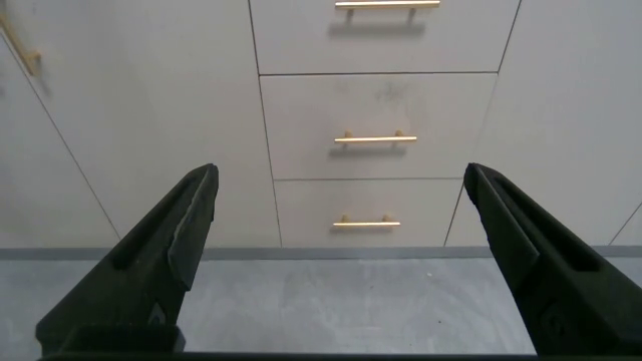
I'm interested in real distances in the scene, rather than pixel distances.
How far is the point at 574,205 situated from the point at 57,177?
1.197 metres

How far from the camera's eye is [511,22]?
0.516 meters

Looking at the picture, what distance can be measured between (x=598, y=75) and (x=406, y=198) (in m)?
0.410

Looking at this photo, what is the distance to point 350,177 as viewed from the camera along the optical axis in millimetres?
710

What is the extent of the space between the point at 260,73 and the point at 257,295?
0.515m

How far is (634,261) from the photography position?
80.7 cm

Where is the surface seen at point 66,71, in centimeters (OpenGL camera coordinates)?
(-44.1, 18.8, -56.5)

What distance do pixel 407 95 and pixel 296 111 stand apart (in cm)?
20.5

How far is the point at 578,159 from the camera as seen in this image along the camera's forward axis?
2.264ft

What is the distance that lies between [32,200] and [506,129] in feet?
3.486

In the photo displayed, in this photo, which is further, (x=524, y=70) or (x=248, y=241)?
(x=248, y=241)

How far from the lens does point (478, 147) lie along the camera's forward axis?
665 mm

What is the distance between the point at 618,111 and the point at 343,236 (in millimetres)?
619

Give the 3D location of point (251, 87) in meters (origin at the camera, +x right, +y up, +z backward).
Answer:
(-0.121, 0.162, -0.580)

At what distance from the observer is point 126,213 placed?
797mm

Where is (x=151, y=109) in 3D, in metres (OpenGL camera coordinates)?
(-0.314, 0.131, -0.611)

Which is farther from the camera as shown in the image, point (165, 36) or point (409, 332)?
point (409, 332)

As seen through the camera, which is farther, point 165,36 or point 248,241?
point 248,241

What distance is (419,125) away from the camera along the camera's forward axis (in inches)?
24.82

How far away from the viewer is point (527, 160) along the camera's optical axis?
0.688 m

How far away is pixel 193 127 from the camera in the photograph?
0.635 metres
